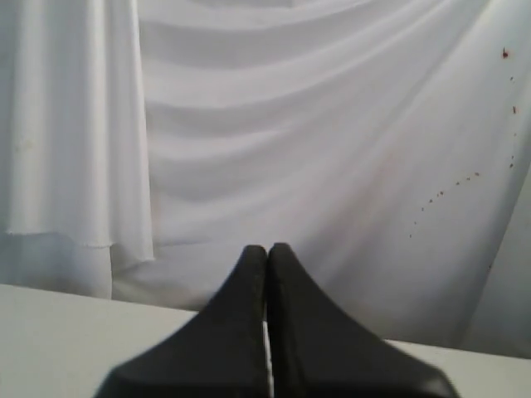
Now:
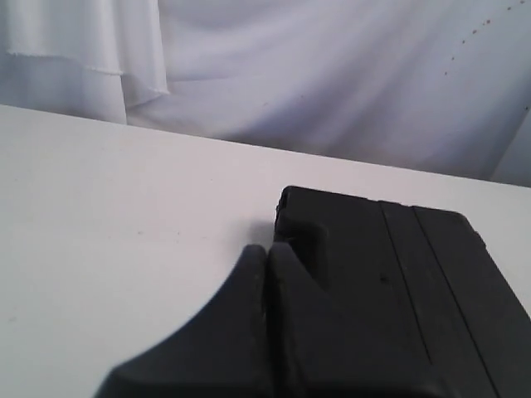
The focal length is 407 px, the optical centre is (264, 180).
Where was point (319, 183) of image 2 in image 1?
hidden
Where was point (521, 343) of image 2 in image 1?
out of view
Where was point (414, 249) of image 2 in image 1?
out of view
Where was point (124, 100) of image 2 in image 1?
[111, 267]
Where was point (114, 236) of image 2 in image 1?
out of view
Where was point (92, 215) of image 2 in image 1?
out of view
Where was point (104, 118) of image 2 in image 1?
[91, 288]
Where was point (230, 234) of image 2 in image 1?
out of view
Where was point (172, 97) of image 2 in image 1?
[158, 262]
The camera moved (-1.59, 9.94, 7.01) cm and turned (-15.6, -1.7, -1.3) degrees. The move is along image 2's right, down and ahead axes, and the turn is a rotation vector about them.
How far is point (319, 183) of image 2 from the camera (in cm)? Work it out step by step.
In image 1: hidden, so can't triangulate
Estimated depth ≈ 61.2 cm
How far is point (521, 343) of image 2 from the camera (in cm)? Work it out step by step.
In image 1: out of view, so can't triangulate
Estimated depth ≈ 30.3 cm
